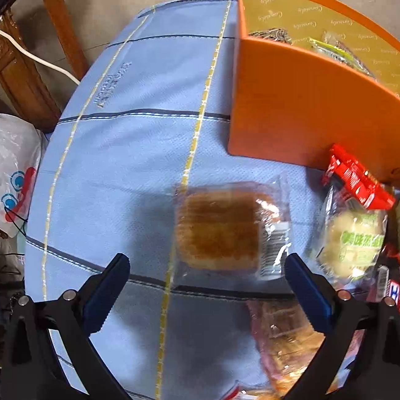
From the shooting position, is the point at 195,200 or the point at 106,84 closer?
the point at 195,200

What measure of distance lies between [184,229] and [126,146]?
11.2 centimetres

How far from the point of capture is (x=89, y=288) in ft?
0.226

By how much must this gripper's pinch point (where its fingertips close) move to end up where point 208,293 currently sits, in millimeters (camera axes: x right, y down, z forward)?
(3, 42, 16)

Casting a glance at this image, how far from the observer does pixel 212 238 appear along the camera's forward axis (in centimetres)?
11.9

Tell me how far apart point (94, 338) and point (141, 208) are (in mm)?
159

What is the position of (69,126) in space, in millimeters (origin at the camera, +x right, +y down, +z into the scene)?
(-171, -96, 192)

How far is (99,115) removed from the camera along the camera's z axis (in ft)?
0.622

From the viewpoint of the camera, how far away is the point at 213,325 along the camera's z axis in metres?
0.140

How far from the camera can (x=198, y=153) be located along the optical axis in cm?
17.0

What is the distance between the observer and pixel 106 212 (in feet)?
0.545

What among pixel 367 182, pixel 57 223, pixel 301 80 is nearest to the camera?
pixel 301 80

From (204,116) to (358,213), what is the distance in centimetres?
16.3

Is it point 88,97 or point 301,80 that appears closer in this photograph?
point 301,80

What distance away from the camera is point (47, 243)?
0.542ft

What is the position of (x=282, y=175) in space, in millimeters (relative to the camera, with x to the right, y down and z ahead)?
(75, -23, 160)

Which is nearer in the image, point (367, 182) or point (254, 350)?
point (367, 182)

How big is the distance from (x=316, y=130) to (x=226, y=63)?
0.526 feet

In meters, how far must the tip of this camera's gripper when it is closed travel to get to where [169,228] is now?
0.043

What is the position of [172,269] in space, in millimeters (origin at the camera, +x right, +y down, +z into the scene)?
(-24, 58, 152)

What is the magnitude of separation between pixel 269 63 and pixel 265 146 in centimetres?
8.2

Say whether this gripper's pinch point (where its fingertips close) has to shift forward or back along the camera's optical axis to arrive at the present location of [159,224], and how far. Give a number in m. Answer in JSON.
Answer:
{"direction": "forward", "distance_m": 0.030}

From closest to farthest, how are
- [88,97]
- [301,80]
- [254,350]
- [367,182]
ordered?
1. [301,80]
2. [367,182]
3. [254,350]
4. [88,97]

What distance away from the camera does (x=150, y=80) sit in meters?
0.194

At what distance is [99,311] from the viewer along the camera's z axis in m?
0.065

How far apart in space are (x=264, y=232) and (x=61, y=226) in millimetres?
201

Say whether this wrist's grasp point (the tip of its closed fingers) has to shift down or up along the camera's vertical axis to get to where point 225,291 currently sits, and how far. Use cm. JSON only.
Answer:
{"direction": "down", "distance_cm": 4.0}
